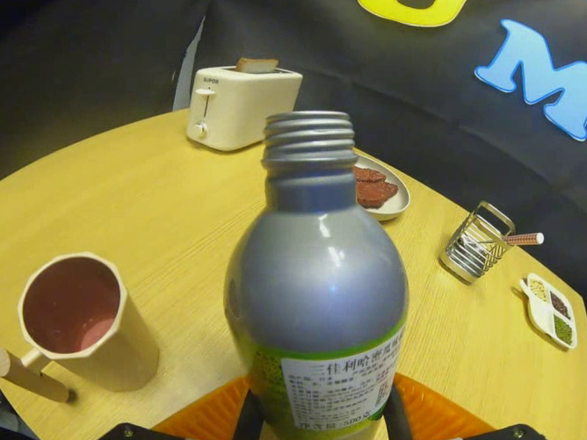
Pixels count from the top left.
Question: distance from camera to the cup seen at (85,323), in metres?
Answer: Approx. 0.200 metres.

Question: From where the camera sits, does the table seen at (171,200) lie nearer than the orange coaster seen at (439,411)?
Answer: Nope.

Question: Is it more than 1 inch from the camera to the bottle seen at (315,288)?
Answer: Yep.

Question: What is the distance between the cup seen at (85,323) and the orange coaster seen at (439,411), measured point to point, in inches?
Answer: Approx. 11.2 inches.

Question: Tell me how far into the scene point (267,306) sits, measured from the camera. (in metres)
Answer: Approx. 0.073 metres.

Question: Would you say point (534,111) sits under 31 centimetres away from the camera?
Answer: Nope.

